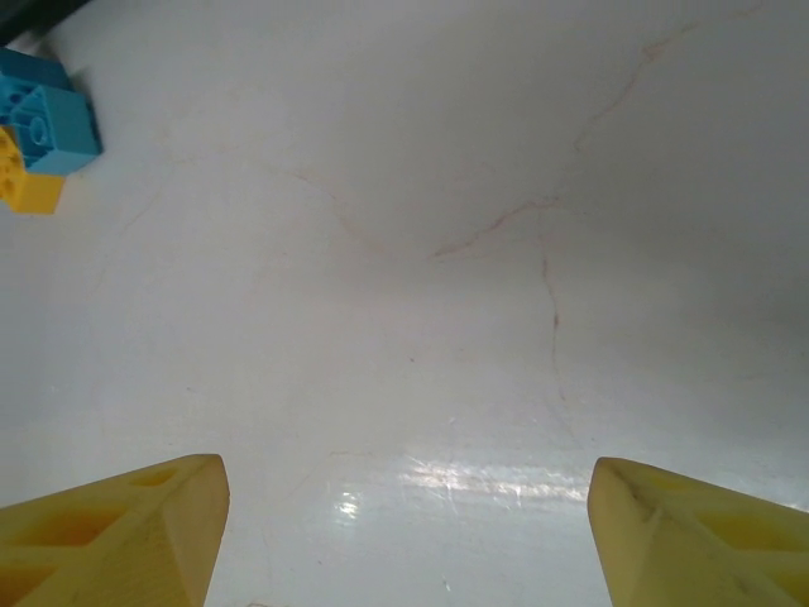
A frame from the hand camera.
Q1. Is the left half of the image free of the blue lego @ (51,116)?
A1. no

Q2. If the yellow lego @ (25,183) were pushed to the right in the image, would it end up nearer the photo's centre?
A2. yes

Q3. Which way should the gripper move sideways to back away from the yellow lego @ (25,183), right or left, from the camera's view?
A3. right

